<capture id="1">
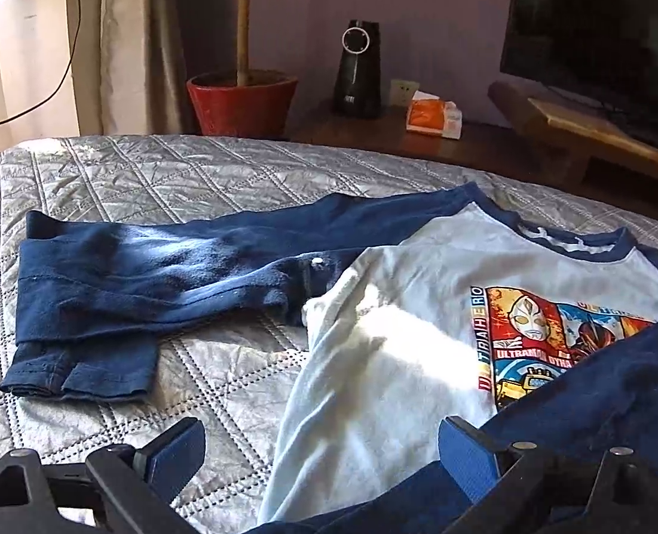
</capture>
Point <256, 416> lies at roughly 196 mm from the camera.
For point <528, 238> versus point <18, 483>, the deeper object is point <528, 238>.
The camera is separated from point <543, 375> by 219 mm.
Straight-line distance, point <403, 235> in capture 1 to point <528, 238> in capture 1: 114 mm.
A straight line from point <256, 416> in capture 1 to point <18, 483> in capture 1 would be 133 mm long.
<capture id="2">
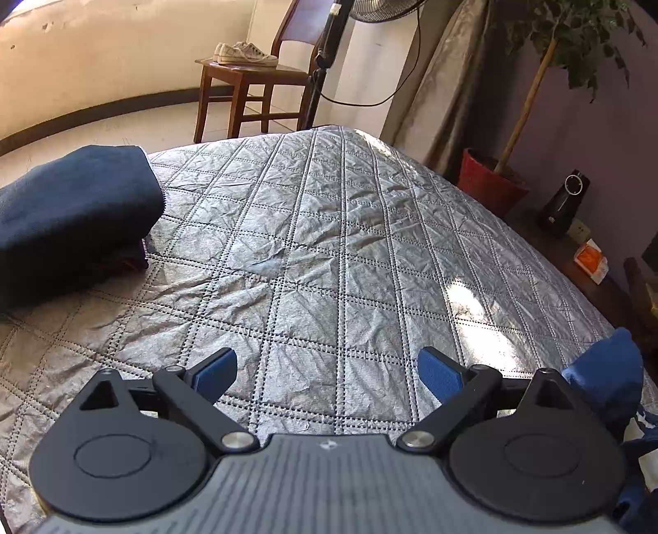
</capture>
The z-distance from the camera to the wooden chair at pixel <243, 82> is 897 mm.
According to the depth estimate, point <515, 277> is 333 mm from the camera.
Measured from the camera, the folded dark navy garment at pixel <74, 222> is 164 mm away.
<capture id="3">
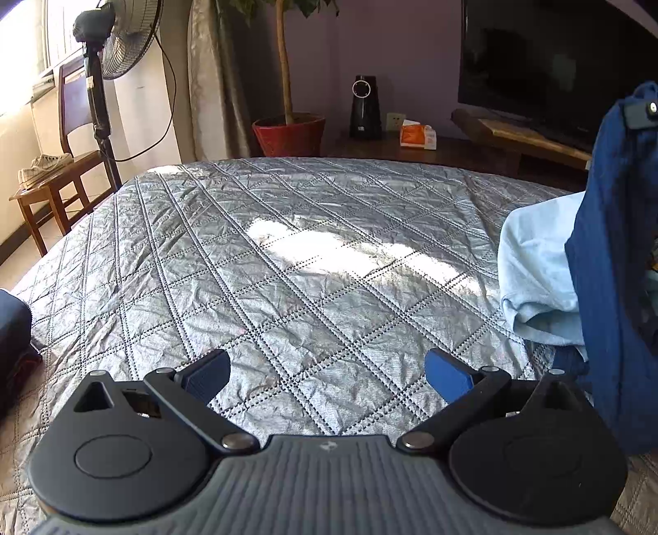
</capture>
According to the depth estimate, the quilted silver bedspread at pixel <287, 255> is 299 mm from the camera.
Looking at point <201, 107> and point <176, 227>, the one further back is point <201, 107>.
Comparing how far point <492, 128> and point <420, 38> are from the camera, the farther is point <420, 38>.
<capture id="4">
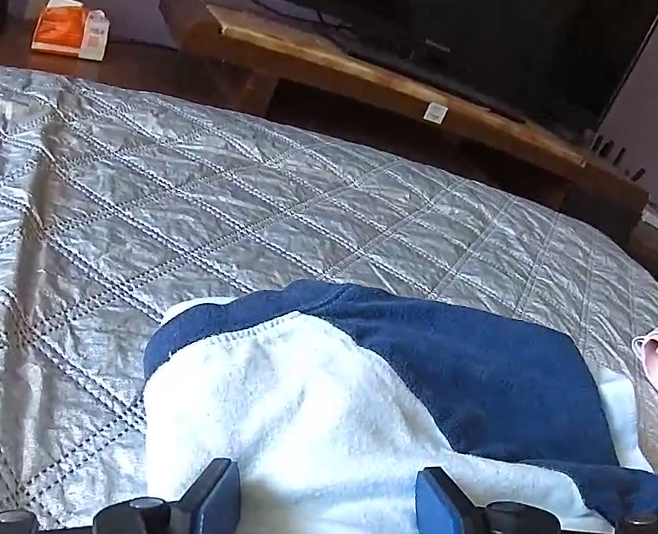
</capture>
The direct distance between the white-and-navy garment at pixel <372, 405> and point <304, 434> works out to 22 mm.
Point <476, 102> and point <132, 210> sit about 1009 mm from each other.
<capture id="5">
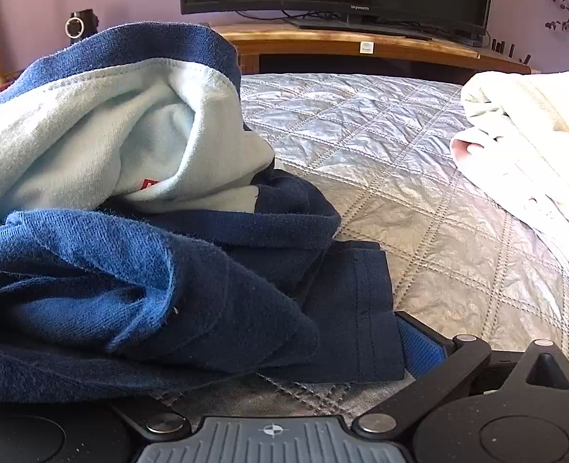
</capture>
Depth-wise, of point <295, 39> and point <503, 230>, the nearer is point <503, 230>.
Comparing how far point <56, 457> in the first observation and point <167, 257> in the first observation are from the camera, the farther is point <167, 257> in the first observation.
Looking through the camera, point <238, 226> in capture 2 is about 276 mm away.
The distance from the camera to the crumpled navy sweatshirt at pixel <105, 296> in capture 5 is 76 mm.
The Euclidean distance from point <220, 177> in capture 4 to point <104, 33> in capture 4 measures 728 mm.
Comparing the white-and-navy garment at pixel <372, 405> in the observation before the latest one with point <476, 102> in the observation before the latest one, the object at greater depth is point <476, 102> in the observation before the latest one.
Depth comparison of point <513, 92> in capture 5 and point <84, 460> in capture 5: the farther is point <513, 92> in capture 5.
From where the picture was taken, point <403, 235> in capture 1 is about 332 mm away.
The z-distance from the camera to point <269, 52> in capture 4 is 912 mm.
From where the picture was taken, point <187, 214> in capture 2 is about 272 mm away.
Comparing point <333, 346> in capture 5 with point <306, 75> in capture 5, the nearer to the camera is point <333, 346> in capture 5.
